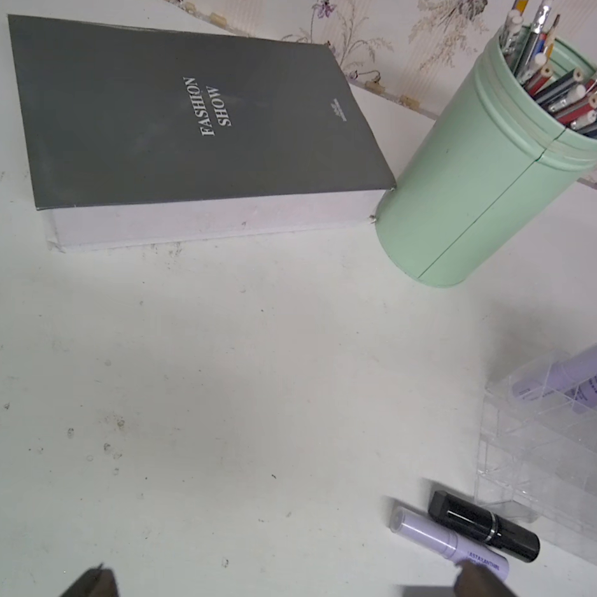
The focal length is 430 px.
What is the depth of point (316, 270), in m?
0.354
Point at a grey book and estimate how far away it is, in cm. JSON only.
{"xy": [193, 135], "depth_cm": 31.5}
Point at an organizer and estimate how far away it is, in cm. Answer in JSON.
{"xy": [498, 156], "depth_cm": 27.9}
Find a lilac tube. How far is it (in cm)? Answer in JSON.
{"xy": [418, 528], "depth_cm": 27.7}
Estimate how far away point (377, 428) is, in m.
0.313
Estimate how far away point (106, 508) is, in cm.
24.0
